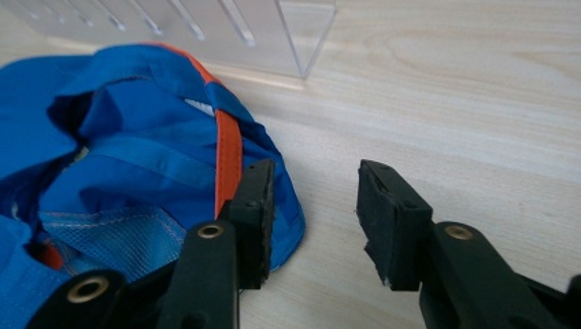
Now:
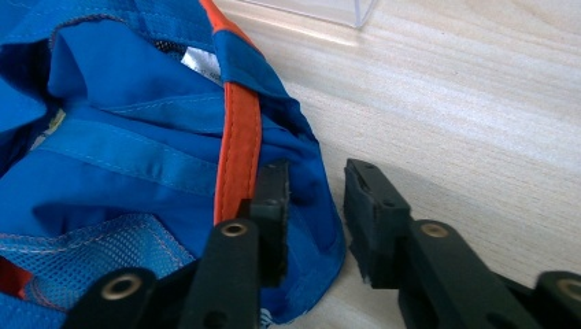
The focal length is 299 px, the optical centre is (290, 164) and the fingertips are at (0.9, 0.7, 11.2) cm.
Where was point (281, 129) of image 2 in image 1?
[254, 144]
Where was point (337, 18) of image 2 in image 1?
[288, 72]
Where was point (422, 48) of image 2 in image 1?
[344, 87]
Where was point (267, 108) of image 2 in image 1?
[243, 131]
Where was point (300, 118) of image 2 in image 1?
[266, 138]
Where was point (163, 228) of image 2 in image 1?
[169, 216]
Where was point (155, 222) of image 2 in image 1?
[162, 212]
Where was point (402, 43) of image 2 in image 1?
[331, 85]
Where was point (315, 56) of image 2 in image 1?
[275, 97]
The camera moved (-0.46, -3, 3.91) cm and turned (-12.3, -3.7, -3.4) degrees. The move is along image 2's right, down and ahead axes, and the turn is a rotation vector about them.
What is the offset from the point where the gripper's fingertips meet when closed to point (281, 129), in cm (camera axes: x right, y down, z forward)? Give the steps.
In image 1: (254, 144)
Lens distortion: small
Corrected for the turn = (254, 144) rotated by (12.3, 3.7, 3.4) degrees = (276, 76)
Disparity in y = 76 − 129 = -53 px
Pixels from centre = 76 − 164 = -88 px
Depth = (focal length × move down − pixels from centre × move ahead) ÷ disparity = (299 × (-3) − (-88) × 3.91) ÷ (-53) = (-897 − (-344.08)) ÷ (-53) = -552.92 ÷ (-53) = 10.4 cm
Right of the camera = (x − centre x) × depth ÷ focal length = (281 − 290) × 10.4 ÷ 299 = -0.3 cm
Down from the camera = (y − centre y) × depth ÷ focal length = (129 − 164) × 10.4 ÷ 299 = -1.2 cm
Offset = (right, down, depth) − fingertips = (-0.3, -1.2, 10.4) − (0.9, 0.7, 11.2) = (-1.2, -1.9, -0.8) cm
Between the fingers? no
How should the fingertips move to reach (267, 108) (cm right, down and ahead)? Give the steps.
In image 1: (243, 131)
Lens distortion: small
Corrected for the turn = (243, 131) rotated by (12.3, 3.7, 3.4) degrees = (265, 62)
Disparity in y = 62 − 108 = -46 px
Pixels from centre = 62 − 164 = -102 px
Depth = (focal length × move down − pixels from centre × move ahead) ÷ disparity = (299 × (-3) − (-102) × 3.91) ÷ (-46) = (-897 − (-398.82)) ÷ (-46) = -498.18 ÷ (-46) = 10.8 cm
Right of the camera = (x − centre x) × depth ÷ focal length = (267 − 290) × 10.8 ÷ 299 = -0.8 cm
Down from the camera = (y − centre y) × depth ÷ focal length = (108 − 164) × 10.8 ÷ 299 = -2.0 cm
Offset = (right, down, depth) − fingertips = (-0.8, -2.0, 10.8) − (0.9, 0.7, 11.2) = (-1.7, -2.7, -0.4) cm
Between the fingers? no
